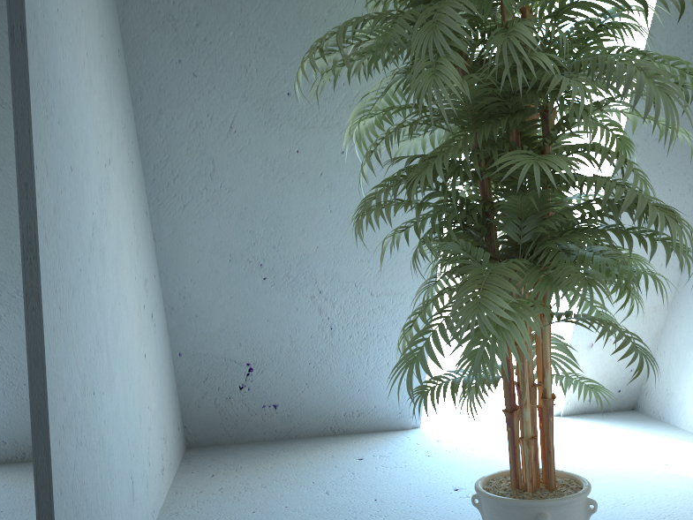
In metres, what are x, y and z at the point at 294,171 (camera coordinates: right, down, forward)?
(-0.19, -0.32, 2.87)

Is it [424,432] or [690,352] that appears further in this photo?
[424,432]

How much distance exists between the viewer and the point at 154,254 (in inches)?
118

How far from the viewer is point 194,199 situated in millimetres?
2893

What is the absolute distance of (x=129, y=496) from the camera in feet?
7.24

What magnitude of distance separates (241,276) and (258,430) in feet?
2.99

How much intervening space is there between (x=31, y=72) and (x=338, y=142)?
1460 mm

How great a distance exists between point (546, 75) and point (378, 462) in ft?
6.73

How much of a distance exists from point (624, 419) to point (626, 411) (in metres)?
0.19

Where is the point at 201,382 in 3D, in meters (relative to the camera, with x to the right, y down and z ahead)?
(-0.63, 0.54, 3.45)

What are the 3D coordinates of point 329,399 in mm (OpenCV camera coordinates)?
(-77, 643, 3612)

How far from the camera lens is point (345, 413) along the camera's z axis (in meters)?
3.68

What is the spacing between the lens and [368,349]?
3.45 metres

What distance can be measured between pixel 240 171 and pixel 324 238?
1.44 feet

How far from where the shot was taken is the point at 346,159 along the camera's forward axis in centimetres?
287

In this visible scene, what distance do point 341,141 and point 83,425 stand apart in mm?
1462

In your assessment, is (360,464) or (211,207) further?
(360,464)

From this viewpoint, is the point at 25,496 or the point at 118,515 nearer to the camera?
the point at 25,496

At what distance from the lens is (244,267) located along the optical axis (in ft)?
10.2

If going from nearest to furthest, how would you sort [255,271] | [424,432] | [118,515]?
[118,515] < [255,271] < [424,432]

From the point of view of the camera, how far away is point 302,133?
279 cm

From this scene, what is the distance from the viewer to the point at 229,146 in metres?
2.78

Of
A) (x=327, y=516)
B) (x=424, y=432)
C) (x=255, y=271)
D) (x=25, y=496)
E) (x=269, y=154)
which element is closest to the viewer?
(x=25, y=496)
